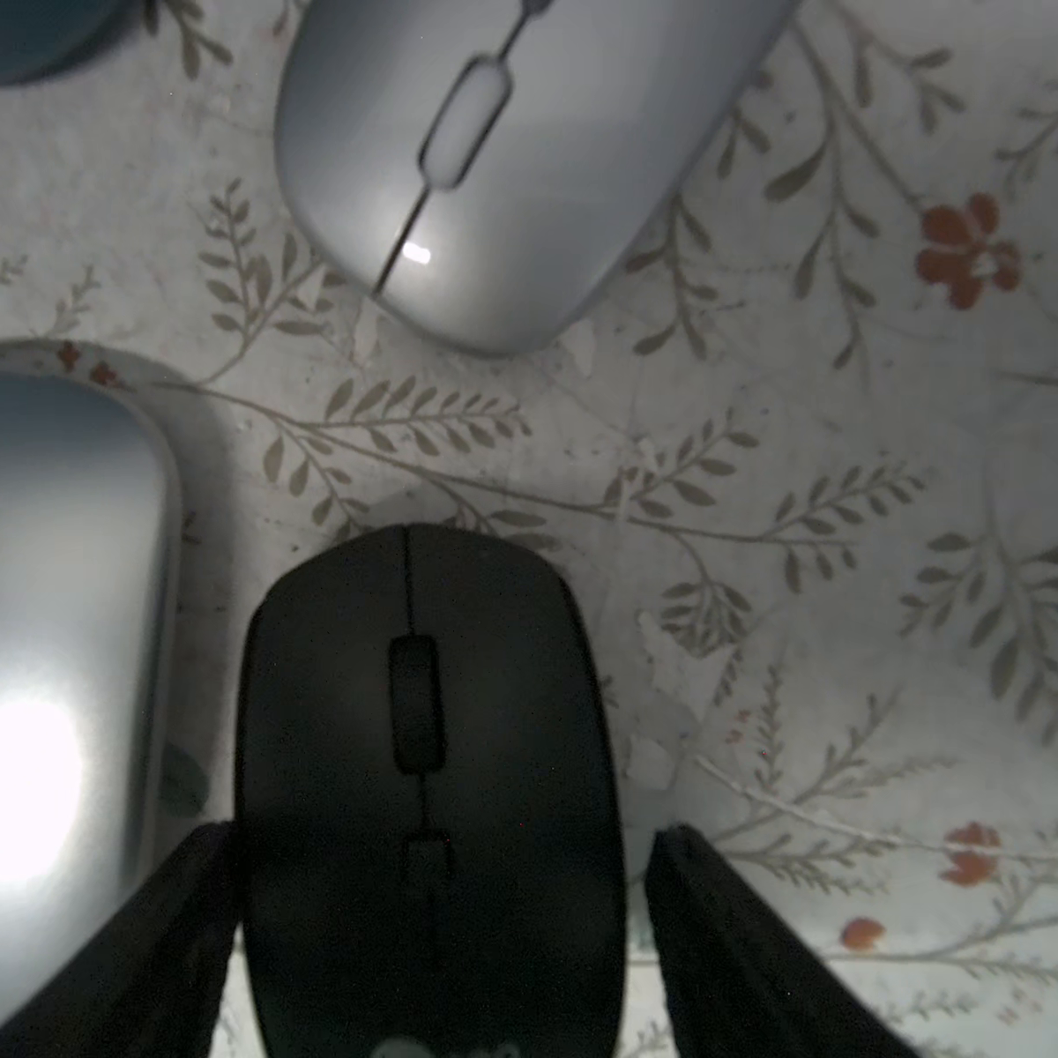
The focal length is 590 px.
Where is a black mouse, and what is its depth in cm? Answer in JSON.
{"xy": [428, 967], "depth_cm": 8.1}
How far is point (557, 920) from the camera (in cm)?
8.3
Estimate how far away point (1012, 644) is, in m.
0.112
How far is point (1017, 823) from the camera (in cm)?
11.5
